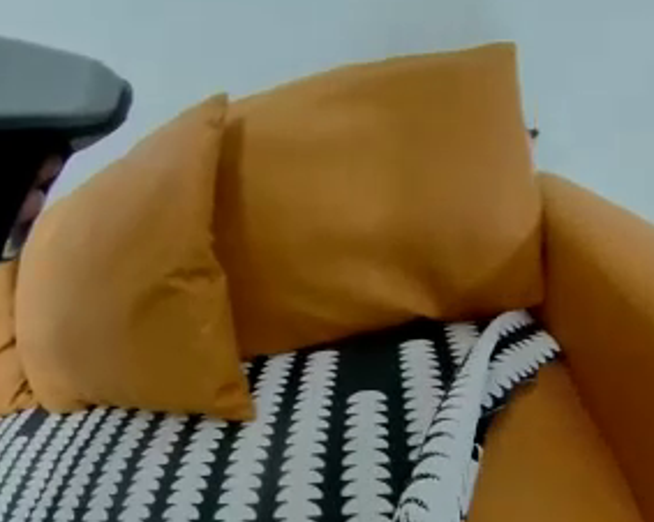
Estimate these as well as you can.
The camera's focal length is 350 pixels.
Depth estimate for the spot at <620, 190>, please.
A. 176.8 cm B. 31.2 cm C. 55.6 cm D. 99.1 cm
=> C
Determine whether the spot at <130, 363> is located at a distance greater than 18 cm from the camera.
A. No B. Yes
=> B
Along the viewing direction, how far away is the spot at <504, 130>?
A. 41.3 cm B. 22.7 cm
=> A
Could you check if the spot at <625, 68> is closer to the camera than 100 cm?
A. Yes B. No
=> A
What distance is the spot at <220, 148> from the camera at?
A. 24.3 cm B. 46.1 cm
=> B
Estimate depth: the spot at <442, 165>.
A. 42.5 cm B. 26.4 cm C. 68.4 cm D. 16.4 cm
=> A
